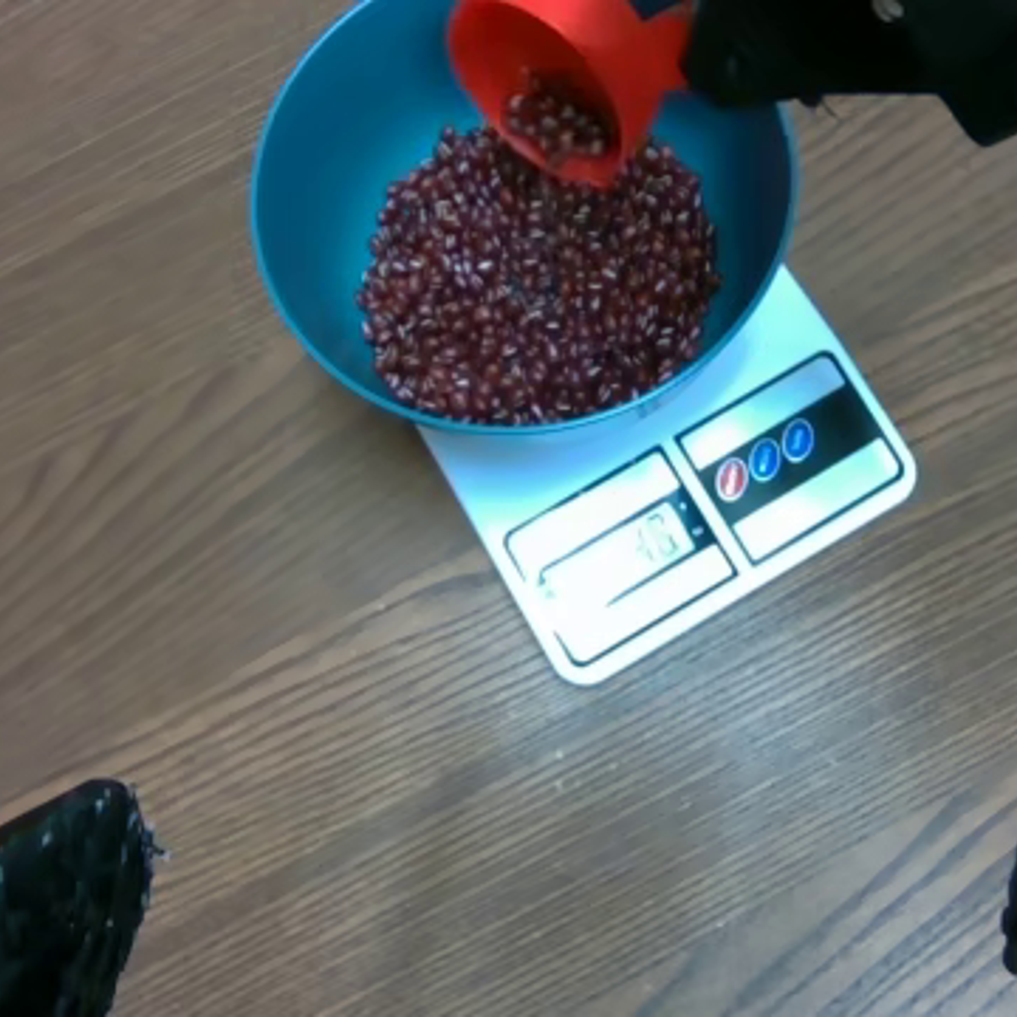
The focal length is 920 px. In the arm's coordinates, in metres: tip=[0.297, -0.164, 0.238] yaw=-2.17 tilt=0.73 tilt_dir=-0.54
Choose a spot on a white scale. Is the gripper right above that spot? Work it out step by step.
White scale: at (642, 512)
Going straight down, the gripper lands at: (623, 790)
Offset right in the picture ≈ 0.008 m
Offset up in the picture ≈ 0.097 m
Picture right, in the arm's axes = (cos(yaw), sin(yaw)) = (cos(-2.17), sin(-2.17)) = (-0.564, -0.826)
Picture up, in the arm's axes = (-sin(yaw), cos(yaw)) = (0.826, -0.564)
Move = offset right × picture right + offset up × picture up = 0.008 × (-0.564, -0.826) + 0.097 × (0.826, -0.564) = (0.076, -0.061) m
New position = tip + move = (0.297, -0.164) + (0.076, -0.061) = (0.373, -0.225) m
Distance to move = √(0.076² + (-0.061)²) = 0.097 m
Lined up (within 0.02 m)? 0.097 ≥ 0.02, so no
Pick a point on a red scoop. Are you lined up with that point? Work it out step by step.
Red scoop: at (580, 43)
Going straight down, the gripper lands at: (623, 790)
Offset right in the picture ≈ -0.008 m
Offset up in the picture ≈ 0.189 m
Picture right, in the arm's axes = (cos(yaw), sin(yaw)) = (cos(-2.17), sin(-2.17)) = (-0.564, -0.826)
Picture up, in the arm's axes = (-sin(yaw), cos(yaw)) = (0.826, -0.564)
Move = offset right × picture right + offset up × picture up = -0.008 × (-0.564, -0.826) + 0.189 × (0.826, -0.564) = (0.161, -0.100) m
New position = tip + move = (0.297, -0.164) + (0.161, -0.100) = (0.458, -0.264) m
Distance to move = √(0.161² + (-0.100)²) = 0.190 m
Lined up (within 0.02 m)? 0.190 ≥ 0.02, so no
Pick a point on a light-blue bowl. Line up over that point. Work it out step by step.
Light-blue bowl: at (368, 100)
Going straight down, the gripper lands at: (623, 790)
Offset right in the picture ≈ -0.086 m
Offset up in the picture ≈ 0.229 m
Picture right, in the arm's axes = (cos(yaw), sin(yaw)) = (cos(-2.17), sin(-2.17)) = (-0.564, -0.826)
Picture up, in the arm's axes = (-sin(yaw), cos(yaw)) = (0.826, -0.564)
Move = offset right × picture right + offset up × picture up = -0.086 × (-0.564, -0.826) + 0.229 × (0.826, -0.564) = (0.238, -0.058) m
New position = tip + move = (0.297, -0.164) + (0.238, -0.058) = (0.535, -0.222) m
Distance to move = √(0.238² + (-0.058)²) = 0.245 m
Already lined up (within 0.02 m)? 0.245 ≥ 0.02, so no
